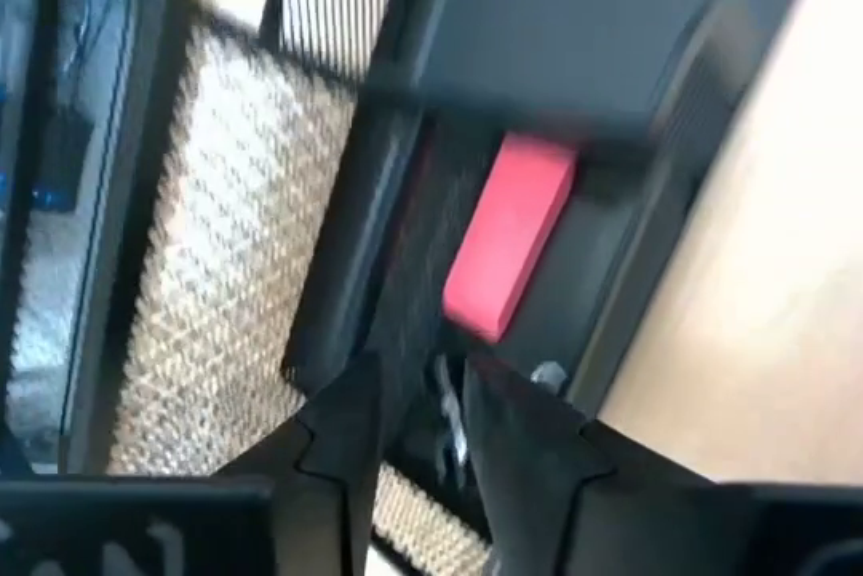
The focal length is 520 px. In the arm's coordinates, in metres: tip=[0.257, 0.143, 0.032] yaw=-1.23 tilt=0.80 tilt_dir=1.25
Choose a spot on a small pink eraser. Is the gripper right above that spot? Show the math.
Small pink eraser: at (526, 192)
Going straight down, the gripper lands at: (511, 375)
Error right in the picture ≈ 0.010 m
Error up in the picture ≈ 0.049 m
Picture right, in the arm's axes = (cos(yaw), sin(yaw)) = (cos(-1.23), sin(-1.23)) = (0.334, -0.942)
Picture up, in the arm's axes = (-sin(yaw), cos(yaw)) = (0.942, 0.334)
Move = error right × picture right + error up × picture up = 0.010 × (0.334, -0.942) + 0.049 × (0.942, 0.334) = (0.049, 0.007) m
New position = tip + move = (0.257, 0.143) + (0.049, 0.007) = (0.306, 0.150) m
Length of the move = √(0.049² + 0.007²) = 0.049 m
Lined up (within 0.02 m)? 0.049 ≥ 0.02, so no
